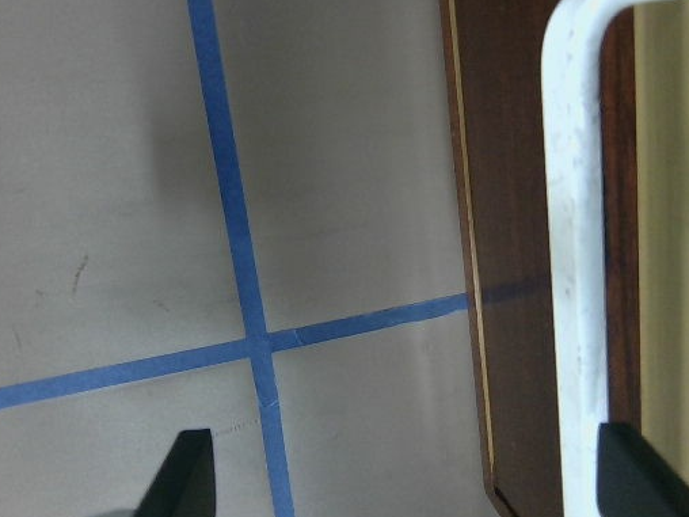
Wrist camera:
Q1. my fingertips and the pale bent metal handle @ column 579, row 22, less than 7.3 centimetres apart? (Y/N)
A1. N

